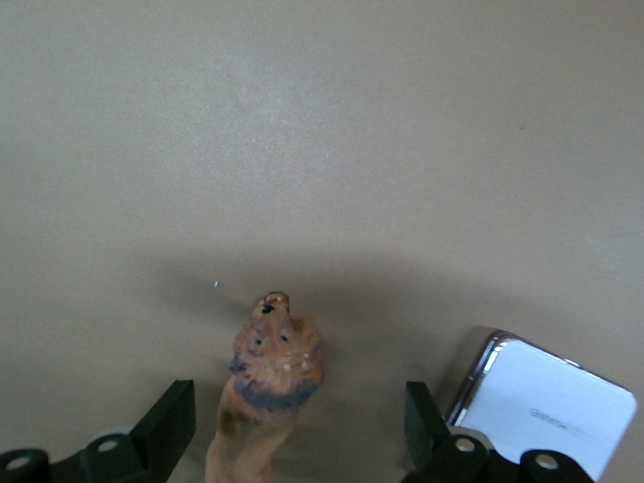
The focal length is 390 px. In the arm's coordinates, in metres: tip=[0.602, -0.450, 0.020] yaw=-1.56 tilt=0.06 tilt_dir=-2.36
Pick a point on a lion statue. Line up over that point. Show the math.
Lion statue: pixel (267, 377)
Where the gripper would land: (300, 393)
Gap right in the picture ≈ -0.012 m
Gap up in the picture ≈ 0.015 m
Picture right, in the arm's axes = (cos(yaw), sin(yaw)) = (cos(-1.56), sin(-1.56)) = (0.011, -1.000)
Picture up, in the arm's axes = (-sin(yaw), cos(yaw)) = (1.000, 0.011)
Move = gap right × picture right + gap up × picture up = -0.012 × (0.011, -1.000) + 0.015 × (1.000, 0.011) = (0.015, 0.012) m
Target = tip + move = (0.602, -0.450) + (0.015, 0.012) = (0.617, -0.438) m
Length of the move = √(0.015² + 0.012²) = 0.019 m
Lined up to begin with (within 0.02 m)? 0.019 < 0.02, so yes
